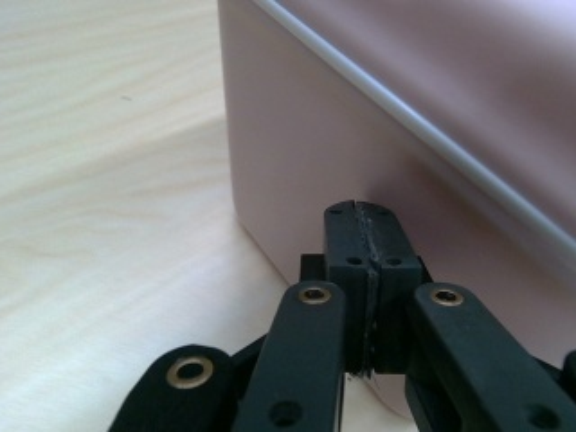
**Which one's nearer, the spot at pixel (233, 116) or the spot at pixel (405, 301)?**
the spot at pixel (405, 301)

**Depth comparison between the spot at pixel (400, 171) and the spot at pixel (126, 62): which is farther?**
the spot at pixel (126, 62)

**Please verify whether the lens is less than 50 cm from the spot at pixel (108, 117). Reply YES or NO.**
YES

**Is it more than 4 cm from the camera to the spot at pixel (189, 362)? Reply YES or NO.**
YES

